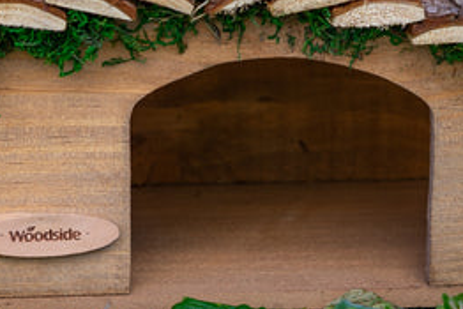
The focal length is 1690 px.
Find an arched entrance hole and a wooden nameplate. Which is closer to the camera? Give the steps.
Arched entrance hole: at (278, 186), depth ≈ 132.6 cm
Wooden nameplate: at (30, 235), depth ≈ 105.1 cm
Compare the depths: 105.1 < 132.6
Closer: wooden nameplate
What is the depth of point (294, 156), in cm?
134.2
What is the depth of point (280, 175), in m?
1.342
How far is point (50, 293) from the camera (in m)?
1.072
